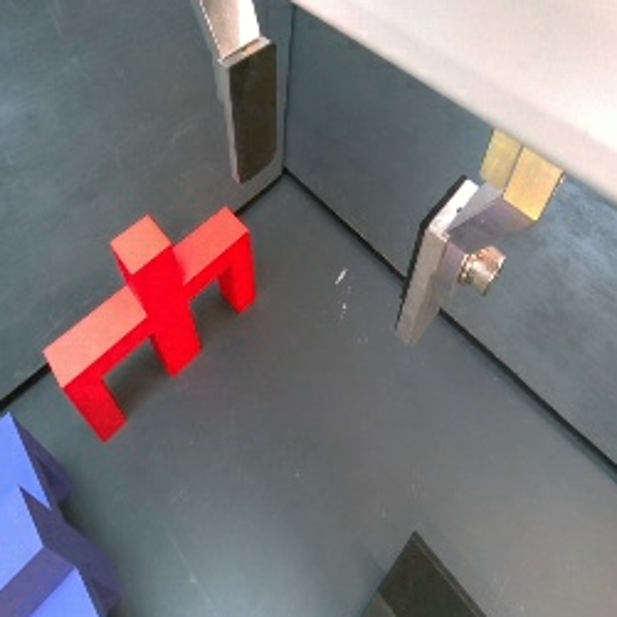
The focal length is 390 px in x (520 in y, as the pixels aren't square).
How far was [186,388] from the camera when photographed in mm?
317

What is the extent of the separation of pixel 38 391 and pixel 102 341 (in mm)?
107

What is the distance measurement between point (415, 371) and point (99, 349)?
24.3 cm

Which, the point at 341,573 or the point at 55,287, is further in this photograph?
the point at 55,287

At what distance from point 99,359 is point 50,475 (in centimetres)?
7.0

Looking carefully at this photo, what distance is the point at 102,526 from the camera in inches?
10.47

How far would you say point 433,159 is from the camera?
30.8 cm

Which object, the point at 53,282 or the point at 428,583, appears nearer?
the point at 428,583

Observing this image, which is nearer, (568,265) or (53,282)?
(568,265)

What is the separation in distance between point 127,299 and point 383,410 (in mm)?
206

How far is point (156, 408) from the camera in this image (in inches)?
12.15

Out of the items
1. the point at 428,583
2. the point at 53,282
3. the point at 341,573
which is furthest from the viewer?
the point at 53,282

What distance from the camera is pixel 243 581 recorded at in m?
0.253

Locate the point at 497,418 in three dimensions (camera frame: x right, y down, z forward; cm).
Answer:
(15.2, 6.6, 31.1)

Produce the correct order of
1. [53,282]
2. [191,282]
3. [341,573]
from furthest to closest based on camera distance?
[53,282] > [191,282] > [341,573]

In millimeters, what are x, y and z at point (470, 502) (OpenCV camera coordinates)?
(117, 106, 281)

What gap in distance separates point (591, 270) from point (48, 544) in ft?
1.089

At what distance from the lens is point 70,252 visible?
1.051ft

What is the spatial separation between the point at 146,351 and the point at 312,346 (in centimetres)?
14.4

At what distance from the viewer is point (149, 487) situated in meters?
0.279

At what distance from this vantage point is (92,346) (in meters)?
0.256

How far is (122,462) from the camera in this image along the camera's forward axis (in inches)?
11.31

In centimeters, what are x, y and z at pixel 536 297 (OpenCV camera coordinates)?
(17.1, -0.6, 29.1)
